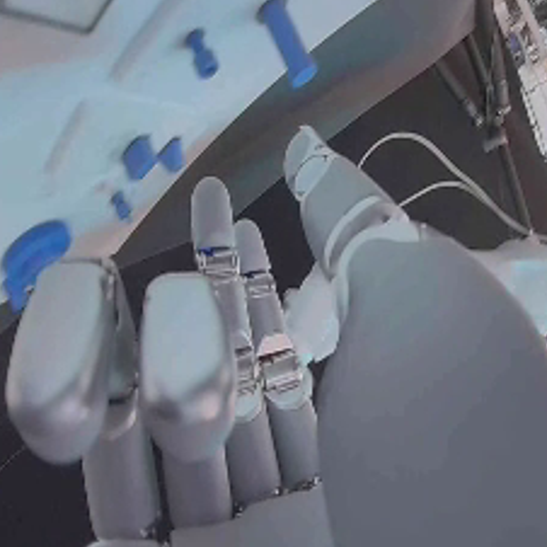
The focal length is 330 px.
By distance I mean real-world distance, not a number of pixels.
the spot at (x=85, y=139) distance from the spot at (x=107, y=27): 7.1 cm
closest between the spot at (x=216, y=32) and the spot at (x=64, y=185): the spot at (x=216, y=32)
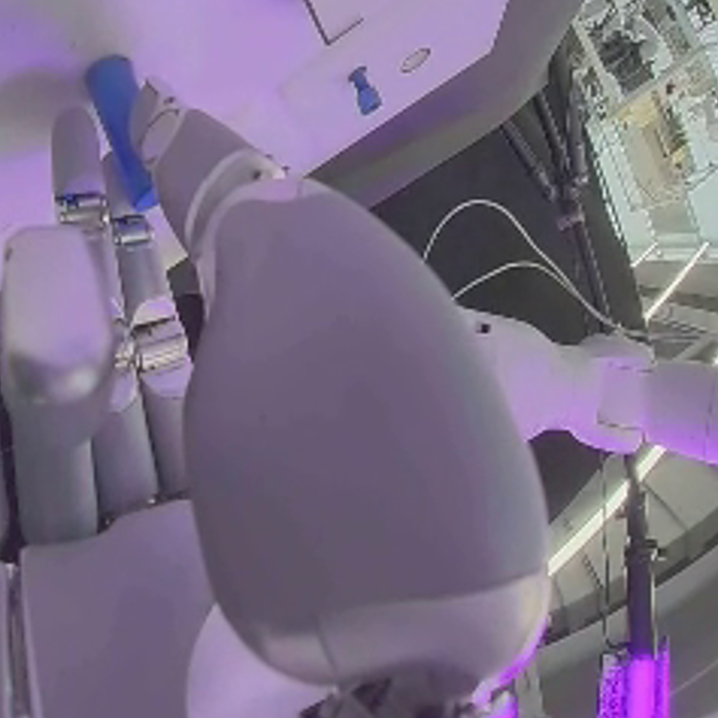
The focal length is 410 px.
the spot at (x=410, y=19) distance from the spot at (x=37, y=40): 18.5 cm
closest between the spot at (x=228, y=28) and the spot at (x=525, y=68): the spot at (x=228, y=28)
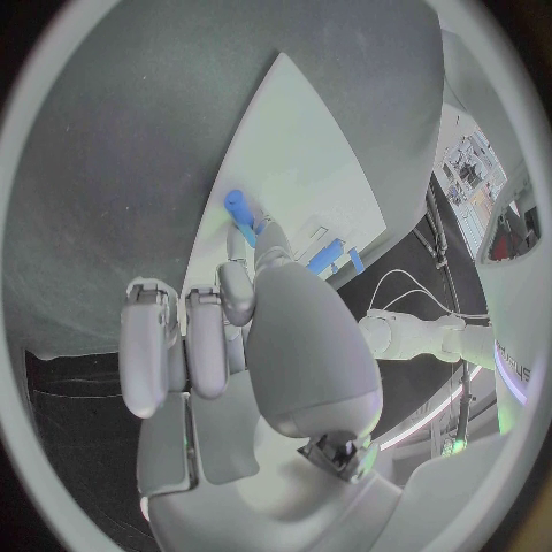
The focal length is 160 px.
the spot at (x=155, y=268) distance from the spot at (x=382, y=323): 47.5 cm
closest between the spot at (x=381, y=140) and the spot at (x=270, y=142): the spot at (x=270, y=142)
